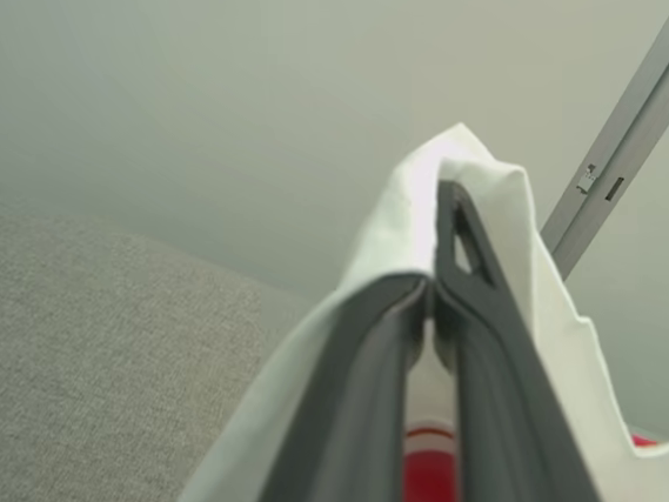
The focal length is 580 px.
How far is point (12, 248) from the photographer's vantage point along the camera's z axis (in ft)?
1.167

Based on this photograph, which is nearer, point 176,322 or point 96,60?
point 176,322

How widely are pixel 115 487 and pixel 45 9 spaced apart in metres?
0.403

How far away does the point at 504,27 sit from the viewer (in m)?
0.454

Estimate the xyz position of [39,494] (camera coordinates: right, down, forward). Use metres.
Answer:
(-0.112, 0.093, 0.248)

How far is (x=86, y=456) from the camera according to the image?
0.875 ft

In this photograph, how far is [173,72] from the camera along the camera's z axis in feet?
1.655

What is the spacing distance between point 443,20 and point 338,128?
5.38 inches

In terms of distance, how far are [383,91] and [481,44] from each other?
3.73 inches

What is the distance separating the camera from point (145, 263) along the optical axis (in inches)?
15.21

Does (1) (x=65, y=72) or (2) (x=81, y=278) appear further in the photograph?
(1) (x=65, y=72)

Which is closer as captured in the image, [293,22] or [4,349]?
[4,349]

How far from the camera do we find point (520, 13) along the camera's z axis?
0.446 m

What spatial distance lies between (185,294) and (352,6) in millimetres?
263

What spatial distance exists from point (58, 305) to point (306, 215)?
281 millimetres

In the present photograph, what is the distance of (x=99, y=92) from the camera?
0.523m

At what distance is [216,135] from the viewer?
1.760 ft

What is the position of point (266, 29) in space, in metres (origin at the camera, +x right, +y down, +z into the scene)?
(-0.058, -0.186, 0.474)

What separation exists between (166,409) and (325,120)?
0.301 meters

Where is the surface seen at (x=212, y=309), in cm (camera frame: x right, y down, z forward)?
(-7.4, 3.5, 37.5)

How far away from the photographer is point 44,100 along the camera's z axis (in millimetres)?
537
